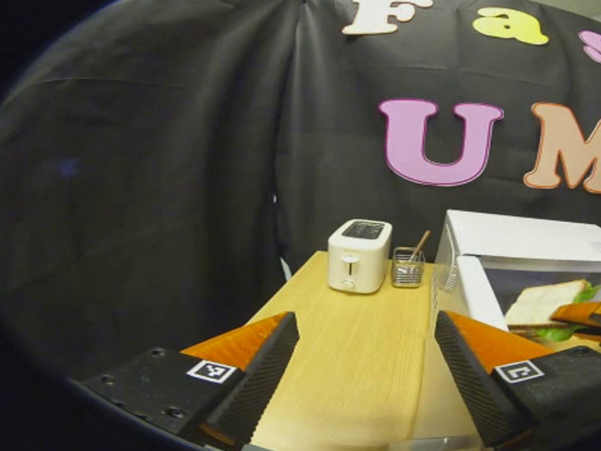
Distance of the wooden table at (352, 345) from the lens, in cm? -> 45.2 cm
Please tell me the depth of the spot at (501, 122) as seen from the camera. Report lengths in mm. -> 505 mm
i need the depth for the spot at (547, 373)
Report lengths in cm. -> 4.6 cm
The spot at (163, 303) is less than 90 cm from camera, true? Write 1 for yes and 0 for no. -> 1
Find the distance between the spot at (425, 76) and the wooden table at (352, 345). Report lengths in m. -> 0.757 m
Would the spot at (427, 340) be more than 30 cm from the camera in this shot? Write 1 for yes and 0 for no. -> 1
